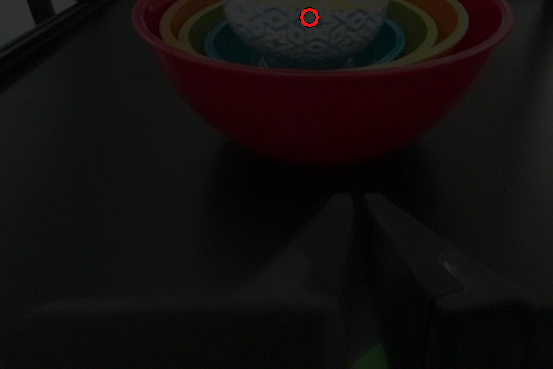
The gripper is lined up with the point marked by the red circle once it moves 1.7 cm to the left and 4.1 cm up.
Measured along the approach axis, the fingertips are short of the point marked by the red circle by 17.0 cm.
